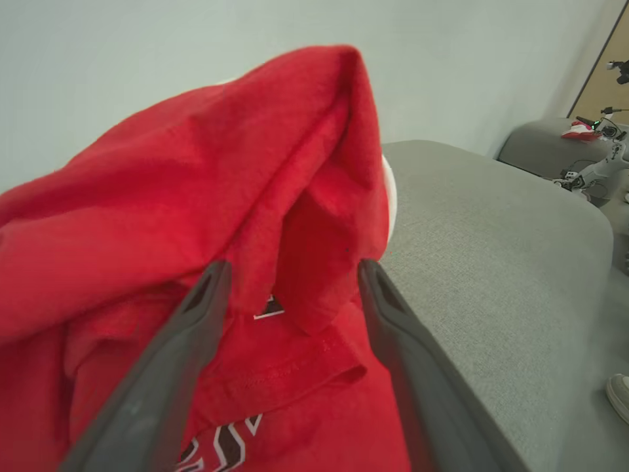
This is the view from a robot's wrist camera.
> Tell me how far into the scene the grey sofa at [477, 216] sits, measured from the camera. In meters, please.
0.439 meters
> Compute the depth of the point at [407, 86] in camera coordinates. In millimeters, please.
795 millimeters
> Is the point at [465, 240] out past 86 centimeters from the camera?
no
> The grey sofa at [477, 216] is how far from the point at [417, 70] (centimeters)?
50.5 centimeters
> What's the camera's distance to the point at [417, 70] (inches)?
31.2 inches
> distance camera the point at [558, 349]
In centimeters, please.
26.2 centimeters
